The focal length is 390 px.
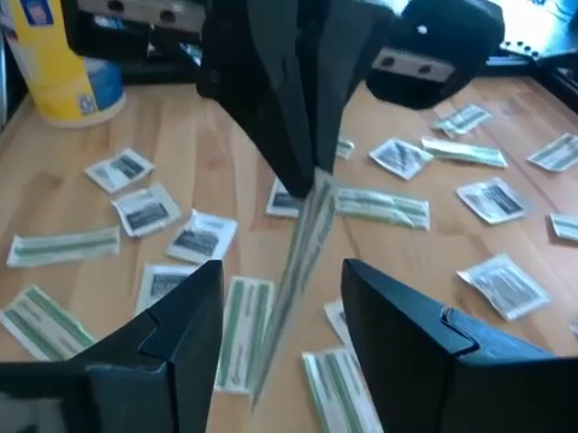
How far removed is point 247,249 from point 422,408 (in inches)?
10.76

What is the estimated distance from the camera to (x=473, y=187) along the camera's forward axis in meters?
0.419

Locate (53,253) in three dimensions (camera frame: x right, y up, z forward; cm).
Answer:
(-20.2, -3.1, 31.9)

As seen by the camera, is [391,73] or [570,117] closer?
[391,73]

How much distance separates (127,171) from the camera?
39.7 cm

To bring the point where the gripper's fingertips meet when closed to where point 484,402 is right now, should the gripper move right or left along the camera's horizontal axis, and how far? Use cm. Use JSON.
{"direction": "right", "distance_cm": 2.6}

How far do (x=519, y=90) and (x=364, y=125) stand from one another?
257 millimetres

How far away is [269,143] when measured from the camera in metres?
0.143

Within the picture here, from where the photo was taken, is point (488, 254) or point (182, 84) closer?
point (488, 254)

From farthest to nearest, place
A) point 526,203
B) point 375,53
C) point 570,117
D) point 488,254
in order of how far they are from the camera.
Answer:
point 570,117 → point 526,203 → point 488,254 → point 375,53

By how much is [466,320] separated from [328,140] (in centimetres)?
7.9

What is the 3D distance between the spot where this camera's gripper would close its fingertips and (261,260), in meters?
0.225

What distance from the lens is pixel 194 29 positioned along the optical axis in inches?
6.20

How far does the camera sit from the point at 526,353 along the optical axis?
2.55 inches

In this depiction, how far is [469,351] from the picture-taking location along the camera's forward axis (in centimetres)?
6.3

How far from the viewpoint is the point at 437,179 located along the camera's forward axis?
1.388 feet

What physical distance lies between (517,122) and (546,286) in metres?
0.262

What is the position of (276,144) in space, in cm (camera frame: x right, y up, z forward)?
(-0.5, 2.5, 13.9)

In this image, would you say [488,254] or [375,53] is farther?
[488,254]

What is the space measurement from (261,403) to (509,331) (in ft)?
0.628

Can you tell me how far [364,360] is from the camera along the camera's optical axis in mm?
95

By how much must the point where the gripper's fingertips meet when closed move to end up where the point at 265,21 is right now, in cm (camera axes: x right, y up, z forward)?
(-0.9, 8.6, 2.6)

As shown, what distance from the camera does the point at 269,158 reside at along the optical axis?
145 mm

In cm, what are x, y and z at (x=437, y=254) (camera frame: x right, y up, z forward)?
(12.8, -3.3, 35.2)

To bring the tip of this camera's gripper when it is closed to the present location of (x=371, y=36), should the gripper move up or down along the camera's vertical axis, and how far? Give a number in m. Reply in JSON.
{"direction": "up", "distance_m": 0.087}

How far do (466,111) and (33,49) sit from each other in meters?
0.513

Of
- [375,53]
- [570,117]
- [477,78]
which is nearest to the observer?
[375,53]
